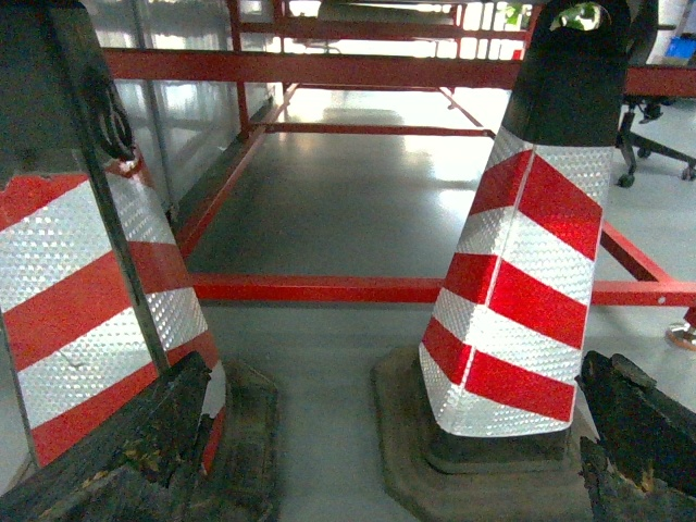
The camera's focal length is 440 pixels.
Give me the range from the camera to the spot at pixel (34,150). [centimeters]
36.5 cm.
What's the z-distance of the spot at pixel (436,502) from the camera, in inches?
24.6 in.
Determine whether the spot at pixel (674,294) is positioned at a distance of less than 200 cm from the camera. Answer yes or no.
Yes.
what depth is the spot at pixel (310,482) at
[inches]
26.6 in.
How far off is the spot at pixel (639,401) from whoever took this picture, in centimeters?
8.9 cm.
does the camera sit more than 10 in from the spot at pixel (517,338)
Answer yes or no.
Yes.
